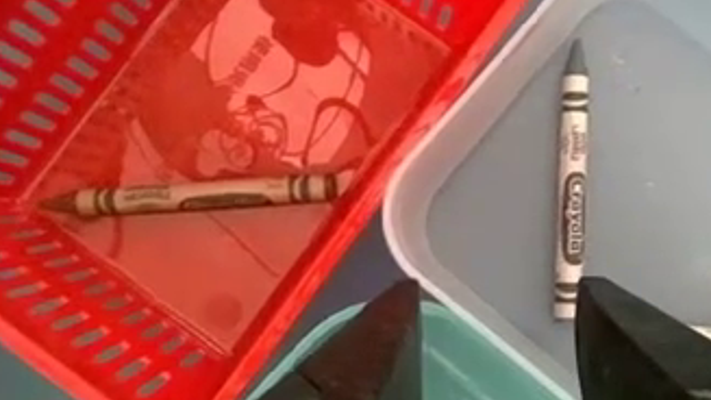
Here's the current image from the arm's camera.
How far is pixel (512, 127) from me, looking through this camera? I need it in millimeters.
224
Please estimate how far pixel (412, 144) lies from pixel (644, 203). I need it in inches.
3.6
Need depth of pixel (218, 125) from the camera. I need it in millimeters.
233
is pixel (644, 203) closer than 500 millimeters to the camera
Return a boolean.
true
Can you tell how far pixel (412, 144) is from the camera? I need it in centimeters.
17.2
